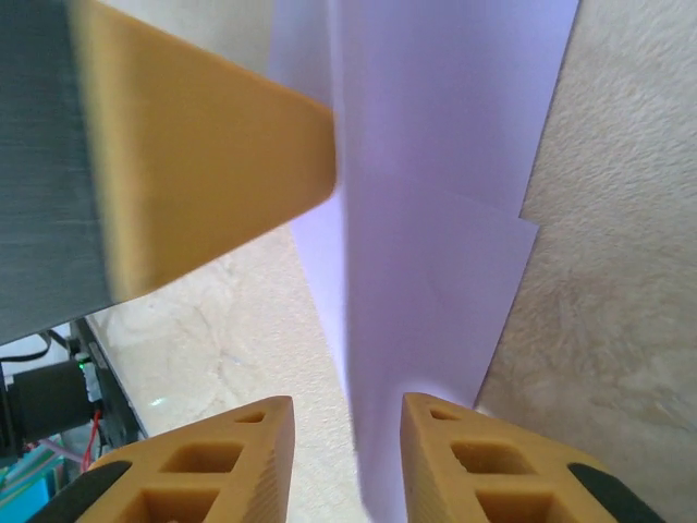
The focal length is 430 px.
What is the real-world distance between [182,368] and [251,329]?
0.093 meters

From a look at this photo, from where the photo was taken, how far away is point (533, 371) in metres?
0.087

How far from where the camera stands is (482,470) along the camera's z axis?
0.073m

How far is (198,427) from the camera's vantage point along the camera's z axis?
75mm

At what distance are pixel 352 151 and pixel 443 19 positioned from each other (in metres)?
0.039

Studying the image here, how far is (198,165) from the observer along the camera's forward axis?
56mm

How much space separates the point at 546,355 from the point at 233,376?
0.480 feet

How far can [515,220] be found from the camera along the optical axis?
8.5cm

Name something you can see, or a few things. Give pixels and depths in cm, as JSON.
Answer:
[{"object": "paper", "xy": [436, 218], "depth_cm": 10.0}]

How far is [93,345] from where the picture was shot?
16.45 inches

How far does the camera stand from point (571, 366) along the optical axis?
0.266 ft

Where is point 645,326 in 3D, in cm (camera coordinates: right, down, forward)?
(5.0, 1.1, 7.1)

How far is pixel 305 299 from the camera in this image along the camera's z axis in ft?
0.470

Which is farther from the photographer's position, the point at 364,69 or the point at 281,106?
the point at 364,69

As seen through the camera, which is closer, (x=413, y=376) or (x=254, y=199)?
(x=254, y=199)

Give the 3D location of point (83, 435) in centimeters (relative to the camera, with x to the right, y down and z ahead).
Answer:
(-26.3, 17.7, 42.6)

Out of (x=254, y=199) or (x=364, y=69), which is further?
(x=364, y=69)

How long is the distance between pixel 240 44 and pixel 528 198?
121 millimetres
